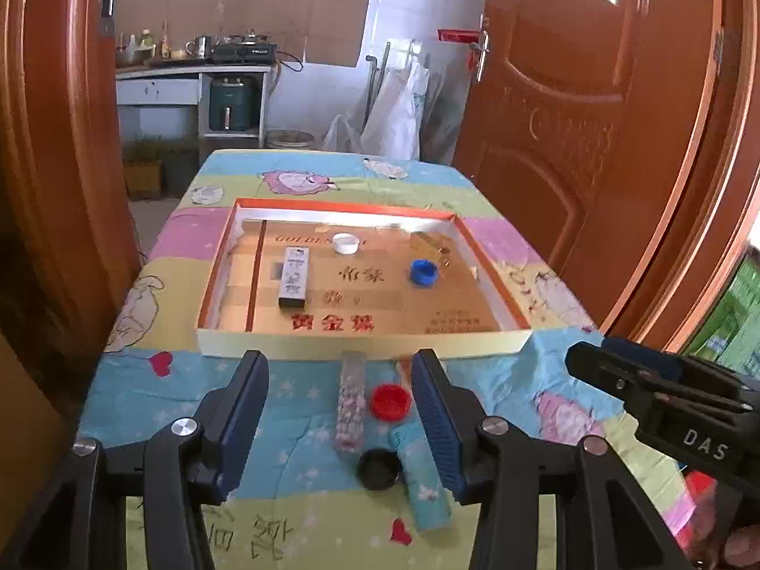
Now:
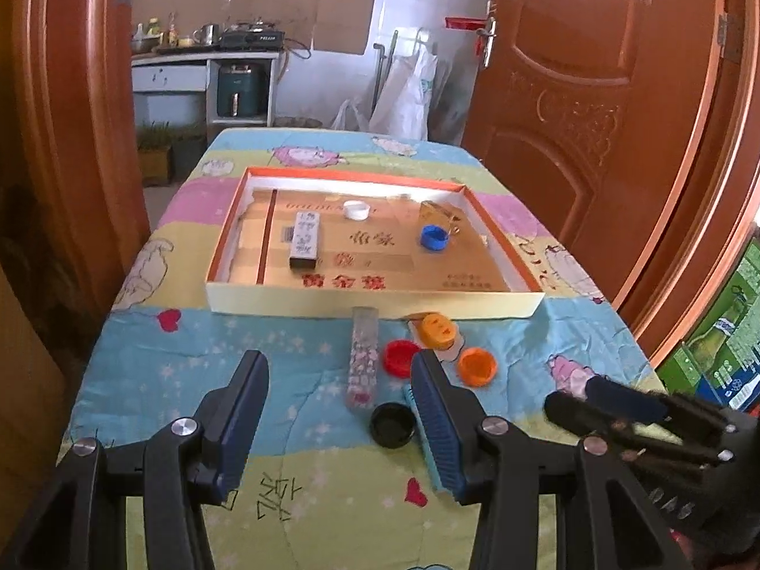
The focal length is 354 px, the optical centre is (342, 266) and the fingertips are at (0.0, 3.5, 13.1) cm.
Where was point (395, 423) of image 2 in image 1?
[382, 466]
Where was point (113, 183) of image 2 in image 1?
[99, 212]
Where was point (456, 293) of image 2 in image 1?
[444, 331]
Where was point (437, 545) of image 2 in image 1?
out of view
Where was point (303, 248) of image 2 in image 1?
[292, 287]
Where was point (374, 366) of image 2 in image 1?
[361, 413]
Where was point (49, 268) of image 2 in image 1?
[41, 315]
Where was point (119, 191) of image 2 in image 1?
[105, 220]
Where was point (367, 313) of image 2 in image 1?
[355, 356]
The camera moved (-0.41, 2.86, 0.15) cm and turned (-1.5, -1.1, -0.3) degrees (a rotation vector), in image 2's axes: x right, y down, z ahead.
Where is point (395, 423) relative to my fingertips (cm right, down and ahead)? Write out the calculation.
In image 1: (382, 466)
Lens distortion: too large to triangulate
Estimated depth ≈ 20.7 cm
Right of the camera ≈ 3.3 cm
Down from the camera ≈ 9.9 cm
Offset = (right, down, depth) - fingertips = (3.3, 9.9, 20.7) - (0.0, 3.5, 13.1) = (3.3, 6.4, 7.6) cm
Between the fingers? no
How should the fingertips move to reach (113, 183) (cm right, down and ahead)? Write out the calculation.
In image 1: (99, 212)
Lens distortion: too large to triangulate
Estimated depth ≈ 26.1 cm
Right of the camera ≈ -20.4 cm
Down from the camera ≈ -7.4 cm
Offset = (right, down, depth) - fingertips = (-20.4, -7.4, 26.1) - (0.0, 3.5, 13.1) = (-20.4, -10.9, 13.0) cm
Between the fingers? no
